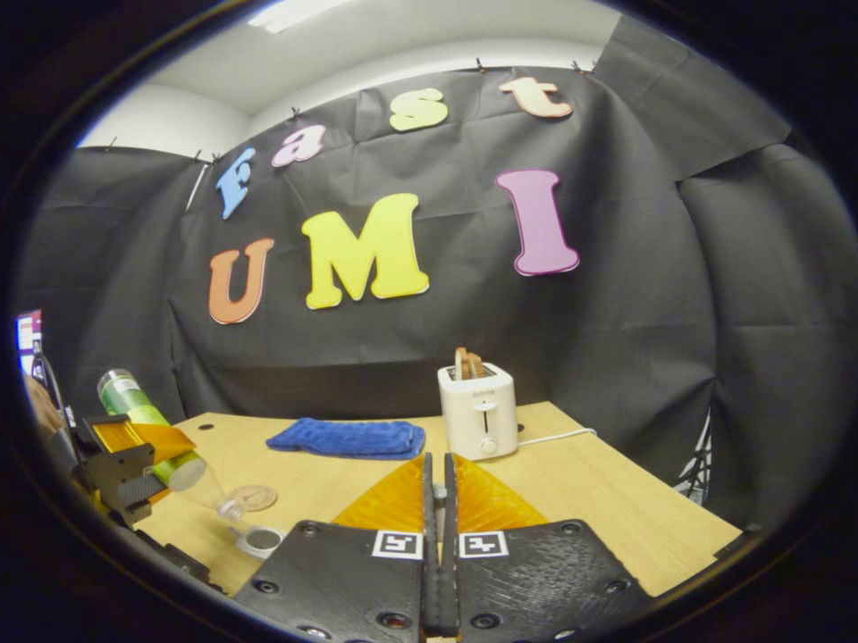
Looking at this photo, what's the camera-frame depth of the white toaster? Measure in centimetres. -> about 43.4 centimeters
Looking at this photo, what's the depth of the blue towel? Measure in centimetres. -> about 53.2 centimeters
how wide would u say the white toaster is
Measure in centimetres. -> about 11.9 centimeters
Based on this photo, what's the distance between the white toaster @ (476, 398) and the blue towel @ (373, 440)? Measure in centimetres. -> about 25.6 centimeters
